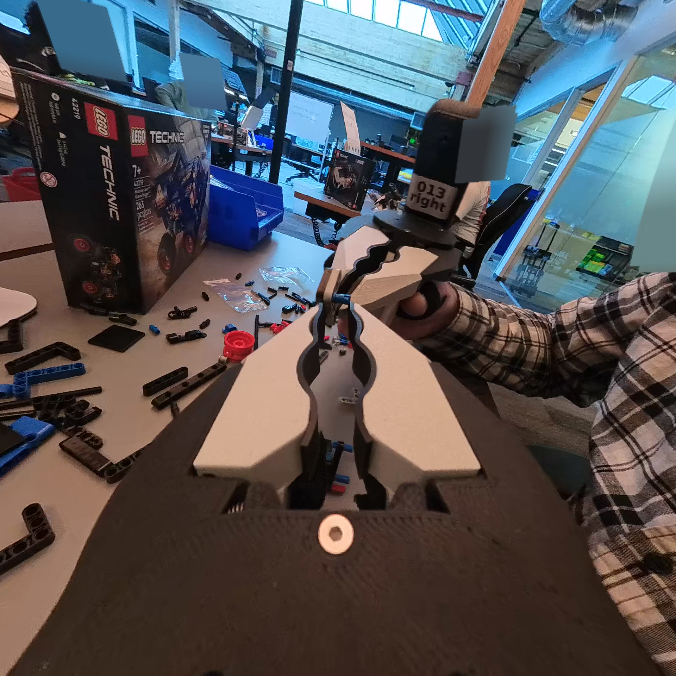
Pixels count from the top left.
| depth reading for the surface at 229,219 | 52 cm |
| the surface at 661,465 depth beyond the surface at 389,407 | 13 cm |
| viewer distance to the surface at 535,258 | 392 cm |
